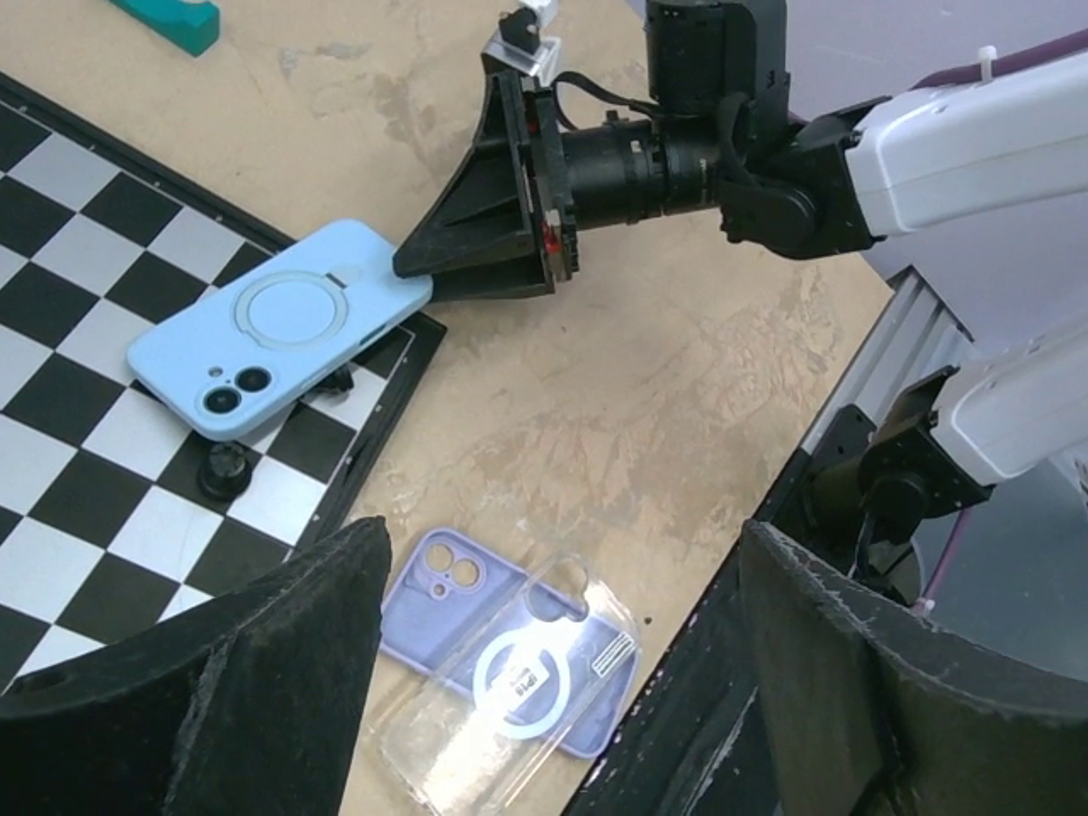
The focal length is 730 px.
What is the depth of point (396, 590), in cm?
39.9
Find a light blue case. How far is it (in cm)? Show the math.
Pixel: (249, 347)
Opposite edges: (167, 404), (390, 245)
Apparent size = √((390 - 167)² + (404 - 245)²) = 274 px
Physical size ≈ 14.6 cm
Depth = focal length · physical size / apparent size = 730 · 14.6 / 274 = 38.9 cm
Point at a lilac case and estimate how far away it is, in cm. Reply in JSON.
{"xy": [434, 616], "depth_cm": 40.4}
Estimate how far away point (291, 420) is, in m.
0.387
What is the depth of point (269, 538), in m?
0.363
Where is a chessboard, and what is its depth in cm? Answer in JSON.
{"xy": [58, 539], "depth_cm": 32.3}
